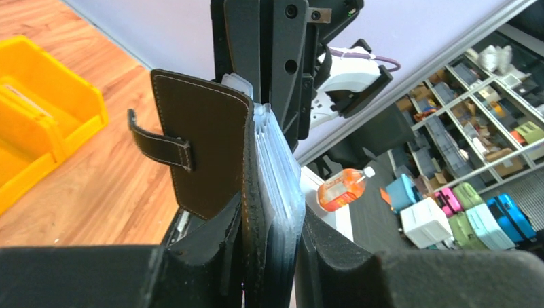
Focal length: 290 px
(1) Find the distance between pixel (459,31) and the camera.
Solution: Somewhere near 72.0 centimetres.
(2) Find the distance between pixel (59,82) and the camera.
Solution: Somewhere near 50.6 centimetres.
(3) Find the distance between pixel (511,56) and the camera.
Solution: Somewhere near 480.3 centimetres.
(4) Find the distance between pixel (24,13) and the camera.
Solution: Somewhere near 59.8 centimetres.
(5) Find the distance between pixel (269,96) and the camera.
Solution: Somewhere near 17.8 centimetres.
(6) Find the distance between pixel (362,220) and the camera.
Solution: Somewhere near 315.6 centimetres.
